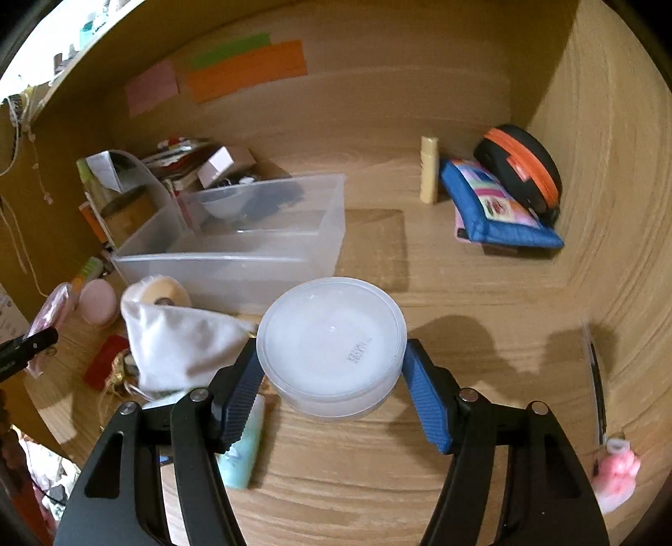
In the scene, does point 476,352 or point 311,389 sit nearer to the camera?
point 311,389

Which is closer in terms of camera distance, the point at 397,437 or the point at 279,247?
the point at 397,437

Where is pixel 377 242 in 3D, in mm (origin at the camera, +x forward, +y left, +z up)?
(299, -54, 43)

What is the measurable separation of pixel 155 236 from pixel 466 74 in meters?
0.491

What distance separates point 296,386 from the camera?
0.091 meters

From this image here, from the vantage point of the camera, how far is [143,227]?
10.31 inches

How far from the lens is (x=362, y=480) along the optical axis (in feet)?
0.392

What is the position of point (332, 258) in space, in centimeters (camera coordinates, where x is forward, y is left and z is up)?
(24.8, -0.1, 2.0)

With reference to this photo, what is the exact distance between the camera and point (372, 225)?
327 millimetres

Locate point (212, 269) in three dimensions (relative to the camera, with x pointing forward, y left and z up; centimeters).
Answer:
(19.9, 9.9, 0.8)

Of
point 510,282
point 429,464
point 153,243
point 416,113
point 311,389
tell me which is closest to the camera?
point 311,389

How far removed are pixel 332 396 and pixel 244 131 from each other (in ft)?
1.396

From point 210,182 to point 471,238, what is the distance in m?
0.367

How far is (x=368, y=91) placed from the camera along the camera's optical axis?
0.301 metres

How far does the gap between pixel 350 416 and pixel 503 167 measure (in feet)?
0.951

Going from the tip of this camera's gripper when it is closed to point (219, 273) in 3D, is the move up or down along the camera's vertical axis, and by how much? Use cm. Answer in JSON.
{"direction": "up", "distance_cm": 4.1}

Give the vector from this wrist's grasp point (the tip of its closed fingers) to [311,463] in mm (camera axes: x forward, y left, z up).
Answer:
(3, 14, -78)

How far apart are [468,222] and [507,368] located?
0.477 feet

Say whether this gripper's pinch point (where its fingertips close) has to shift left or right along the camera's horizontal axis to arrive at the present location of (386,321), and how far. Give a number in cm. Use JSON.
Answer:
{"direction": "right", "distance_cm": 2.2}

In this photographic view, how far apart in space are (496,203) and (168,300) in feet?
1.112

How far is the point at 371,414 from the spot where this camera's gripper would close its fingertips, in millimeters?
63

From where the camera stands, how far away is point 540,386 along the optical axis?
0.136 metres

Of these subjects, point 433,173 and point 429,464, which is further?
point 433,173

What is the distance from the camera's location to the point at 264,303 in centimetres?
21.9

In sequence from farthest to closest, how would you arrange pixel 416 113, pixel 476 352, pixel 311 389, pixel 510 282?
pixel 416 113 > pixel 510 282 > pixel 476 352 > pixel 311 389

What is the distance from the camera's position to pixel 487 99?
0.264 m

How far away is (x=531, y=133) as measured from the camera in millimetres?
228
